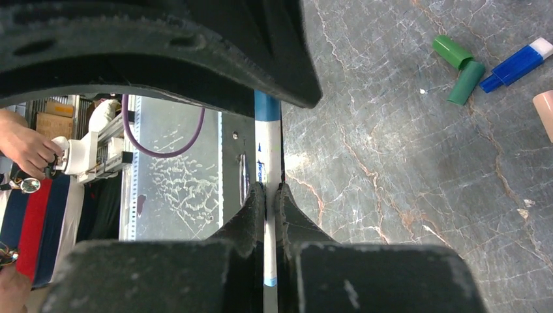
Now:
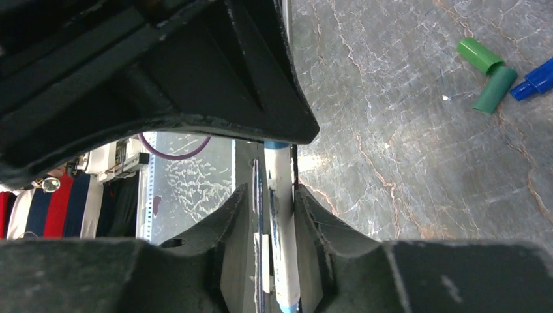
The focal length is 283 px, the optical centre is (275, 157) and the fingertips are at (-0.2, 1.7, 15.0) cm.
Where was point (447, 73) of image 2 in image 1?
[424, 68]
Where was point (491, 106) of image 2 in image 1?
[463, 98]
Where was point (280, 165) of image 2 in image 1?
[272, 143]
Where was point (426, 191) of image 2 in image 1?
[406, 179]
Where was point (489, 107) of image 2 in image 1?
[461, 99]
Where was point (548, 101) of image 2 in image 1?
[512, 93]
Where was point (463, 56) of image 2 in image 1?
[438, 52]
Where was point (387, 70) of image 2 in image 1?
[368, 66]
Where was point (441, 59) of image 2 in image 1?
[418, 55]
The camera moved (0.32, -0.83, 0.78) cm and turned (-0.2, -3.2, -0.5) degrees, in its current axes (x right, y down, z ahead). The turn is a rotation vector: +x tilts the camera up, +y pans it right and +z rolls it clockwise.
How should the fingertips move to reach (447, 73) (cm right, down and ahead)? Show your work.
Same point in image 1: (424, 68)
Lens distortion: small
With the camera's turn undone = (424, 68) rotated by (0.2, 3.2, 0.5) degrees = (446, 65)
Shift in y = 65 − 73 = -8 px, too small to triangulate
Depth ≈ 21.7 cm
Right of the camera ≈ 13.4 cm
Down from the camera ≈ -6.5 cm
From the fingertips = (right, down, depth) − fingertips = (13.4, -6.5, 21.7) − (-0.2, 1.7, 15.0) = (13.6, -8.2, 6.7) cm
Between the fingers? no
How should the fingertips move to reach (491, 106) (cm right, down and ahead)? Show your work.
Same point in image 1: (463, 98)
Lens distortion: small
With the camera's turn undone = (463, 98) rotated by (0.2, 3.2, 0.5) degrees = (487, 96)
Shift in y = 96 − 106 = -10 px
Pixels from centre = 96 − 157 = -61 px
Depth = (focal length × move down − pixels from centre × move ahead) / shift = (283 × (-0.83) − (-61) × 0.78) / (-10) = (-234.89 − (-47.58)) / (-10) = -187.31 / (-10) = 18.7 cm
Right of the camera ≈ 14.5 cm
Down from the camera ≈ -3.4 cm
From the fingertips = (right, down, depth) − fingertips = (14.5, -3.4, 18.7) − (-0.2, 1.7, 15.0) = (14.7, -5.1, 3.7) cm
Between the fingers? no
